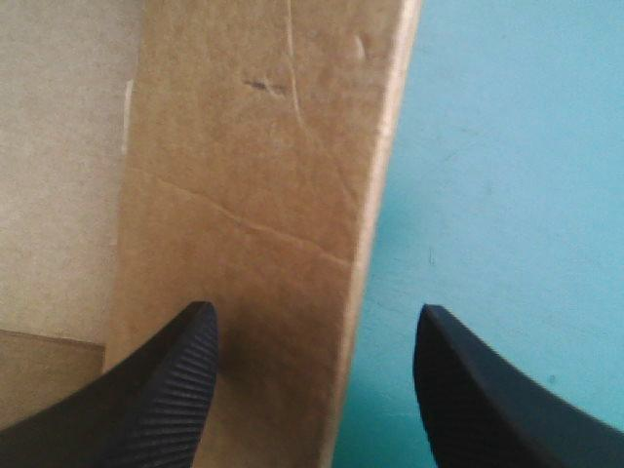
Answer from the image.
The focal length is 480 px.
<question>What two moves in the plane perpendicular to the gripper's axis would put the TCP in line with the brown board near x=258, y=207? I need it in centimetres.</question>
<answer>1 left / 3 up</answer>
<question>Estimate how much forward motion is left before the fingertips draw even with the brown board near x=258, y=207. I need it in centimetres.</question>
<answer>1</answer>
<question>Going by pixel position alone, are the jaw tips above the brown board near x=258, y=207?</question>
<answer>no</answer>
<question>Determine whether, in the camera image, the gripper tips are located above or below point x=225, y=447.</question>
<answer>above</answer>
